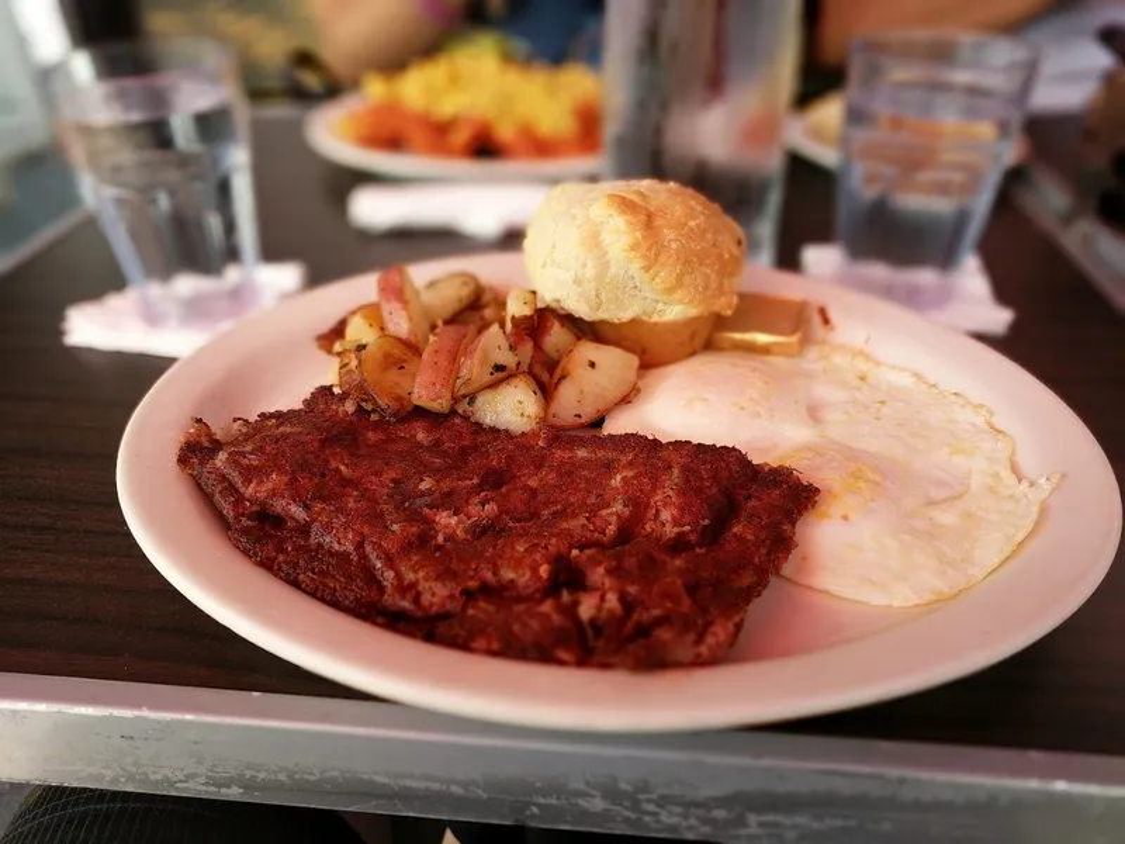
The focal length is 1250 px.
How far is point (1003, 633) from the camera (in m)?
0.310
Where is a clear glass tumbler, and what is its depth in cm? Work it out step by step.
Position in the image: (166, 168)
Edge pixels: (124, 44), (214, 314)
Size in the image = sqrt((214 - 124)**2 + (314 - 44)**2) = 285 px
Physical size ~ 12.2 cm
Depth = focal length * physical size / size in the image = 1250 * 12.2 / 285 = 53.5 cm
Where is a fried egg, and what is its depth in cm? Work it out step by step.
Position in the image: (861, 463)
Edge pixels: (650, 370), (1021, 539)
Size in the image = sqrt((1021 - 650)**2 + (539 - 370)**2) = 408 px
Physical size ~ 12.4 cm
Depth = focal length * physical size / size in the image = 1250 * 12.4 / 408 = 38.0 cm
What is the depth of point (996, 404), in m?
0.403
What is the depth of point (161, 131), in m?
0.528
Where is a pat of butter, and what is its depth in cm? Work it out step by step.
Position in the image: (762, 325)
Edge pixels: (712, 332), (807, 320)
Size in the image = sqrt((807 - 712)**2 + (332 - 320)**2) = 96 px
Physical size ~ 3.4 cm
Depth = focal length * physical size / size in the image = 1250 * 3.4 / 96 = 44.3 cm
